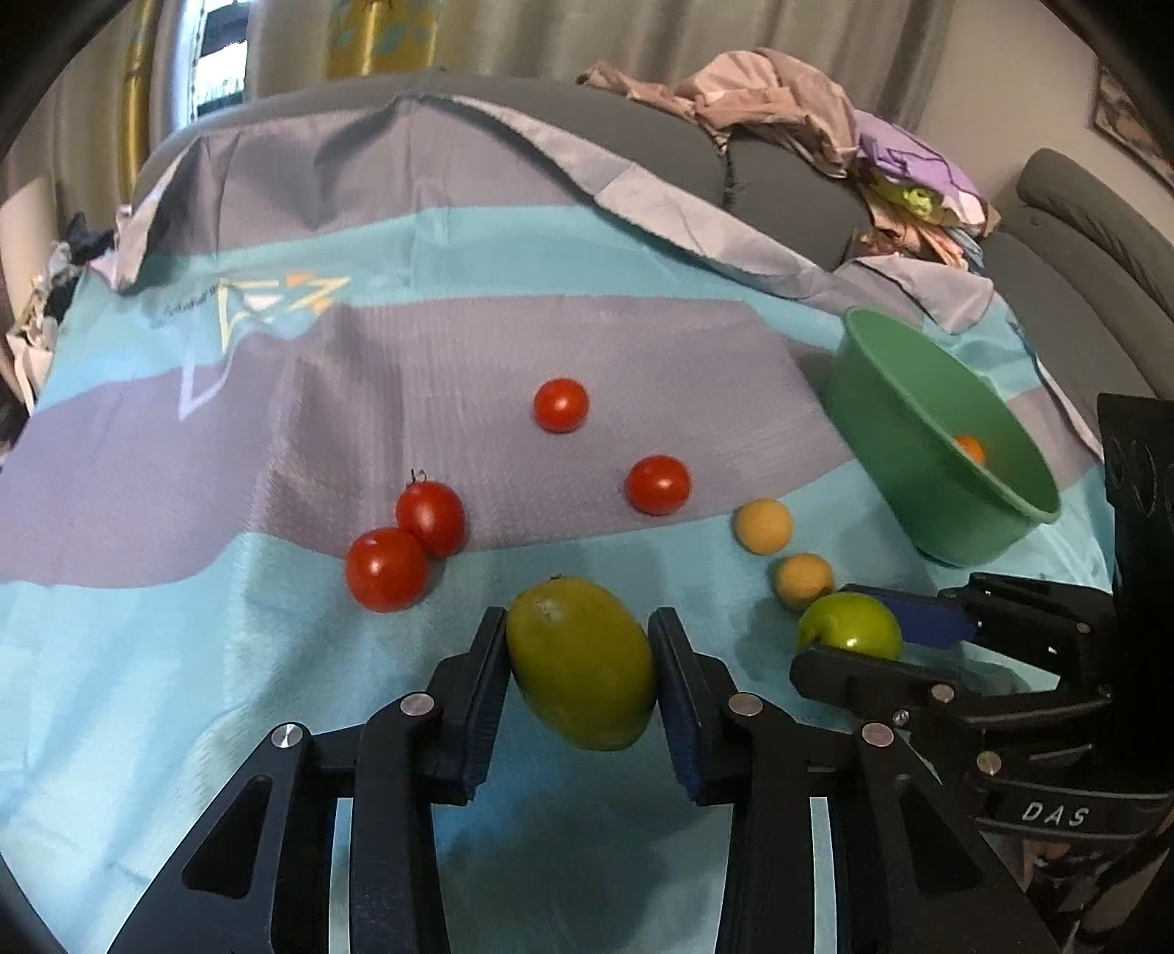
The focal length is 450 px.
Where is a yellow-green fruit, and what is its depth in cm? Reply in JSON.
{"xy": [579, 664], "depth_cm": 9.4}
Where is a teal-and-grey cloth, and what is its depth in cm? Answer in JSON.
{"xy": [219, 660], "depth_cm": 10.2}
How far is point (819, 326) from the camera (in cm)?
39.2
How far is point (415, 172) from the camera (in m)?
0.35
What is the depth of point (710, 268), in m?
0.43
